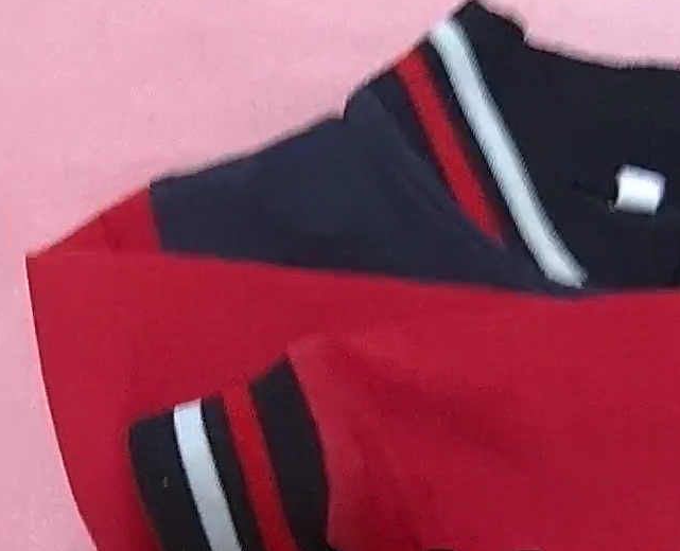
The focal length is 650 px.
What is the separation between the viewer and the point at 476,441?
0.483 feet

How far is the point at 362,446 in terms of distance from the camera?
0.482 ft

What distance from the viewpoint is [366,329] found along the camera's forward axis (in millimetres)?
163

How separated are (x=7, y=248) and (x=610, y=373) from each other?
186 millimetres

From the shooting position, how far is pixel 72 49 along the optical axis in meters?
0.218

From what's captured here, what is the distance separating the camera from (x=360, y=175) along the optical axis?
186 mm

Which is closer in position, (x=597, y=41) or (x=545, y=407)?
(x=545, y=407)

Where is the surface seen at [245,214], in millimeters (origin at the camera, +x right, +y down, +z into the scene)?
(-27, -18, 186)

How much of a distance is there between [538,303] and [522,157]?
0.157 feet

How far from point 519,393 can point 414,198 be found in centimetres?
6.3

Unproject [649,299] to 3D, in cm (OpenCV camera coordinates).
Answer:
(8.1, 0.4, 15.8)

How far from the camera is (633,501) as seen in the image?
0.455 ft

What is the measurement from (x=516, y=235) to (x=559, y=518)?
0.257 ft

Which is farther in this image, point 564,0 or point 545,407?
point 564,0

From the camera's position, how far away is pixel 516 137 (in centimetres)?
18.6

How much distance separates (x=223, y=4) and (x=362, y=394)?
15.1cm

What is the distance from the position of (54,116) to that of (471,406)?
171 mm

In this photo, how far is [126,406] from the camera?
0.162m

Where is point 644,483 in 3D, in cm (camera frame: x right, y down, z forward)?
(7.4, 5.0, 14.0)

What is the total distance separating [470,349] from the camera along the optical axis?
6.12 inches
